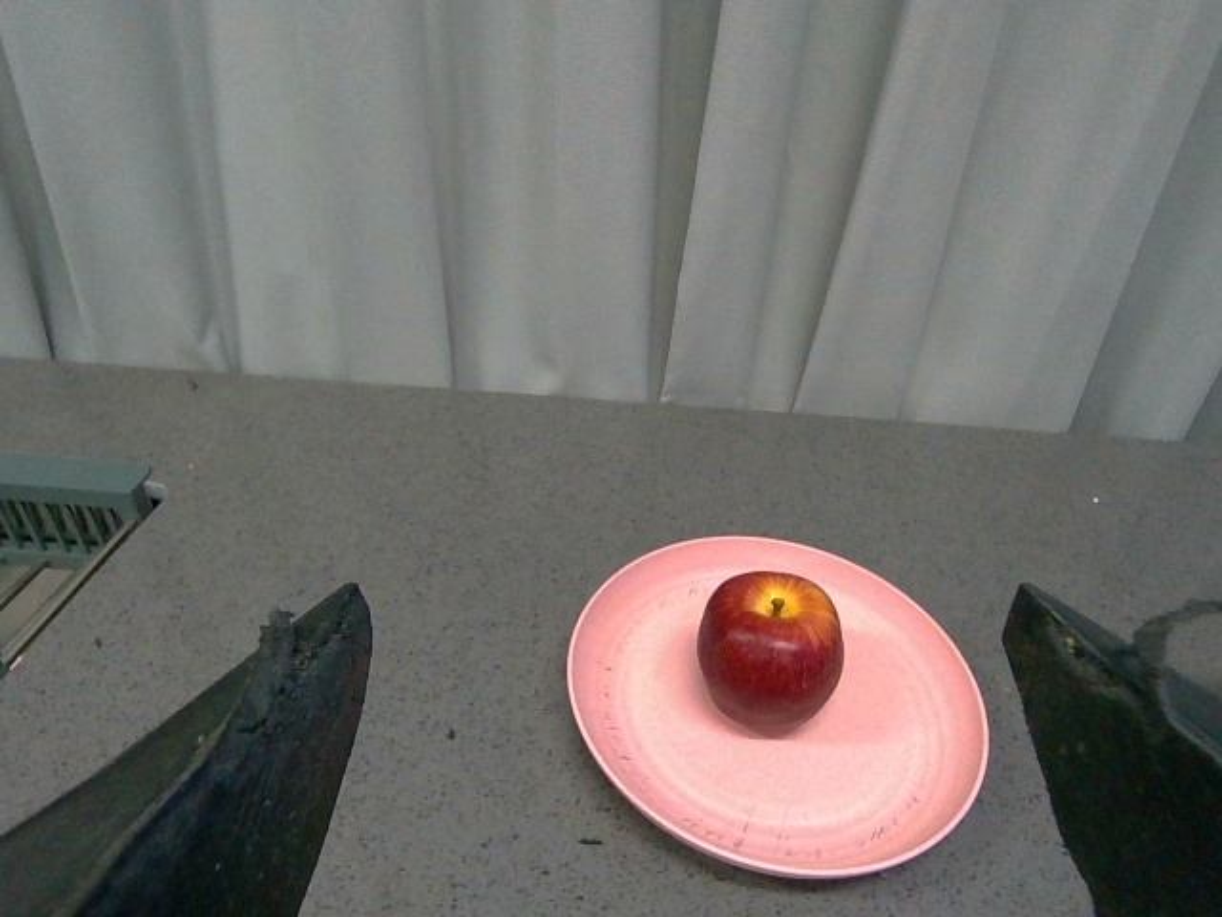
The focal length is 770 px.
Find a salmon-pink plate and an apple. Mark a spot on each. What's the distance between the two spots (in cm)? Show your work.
Salmon-pink plate: pixel (860, 791), depth ≈ 38.8 cm
Apple: pixel (770, 640), depth ≈ 38.0 cm
Difference in the image plane ≈ 9.3 cm
Depth difference = 38.8 - 38.0 = 0.8 cm
Straight-line distance = √(difference in the image plane² + depth difference²) = √(9.3² + 0.8²) = 9.3 cm
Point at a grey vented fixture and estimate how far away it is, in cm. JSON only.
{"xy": [69, 511], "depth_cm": 60.0}
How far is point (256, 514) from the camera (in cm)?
56.4
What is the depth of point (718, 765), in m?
0.397
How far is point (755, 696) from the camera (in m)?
0.383
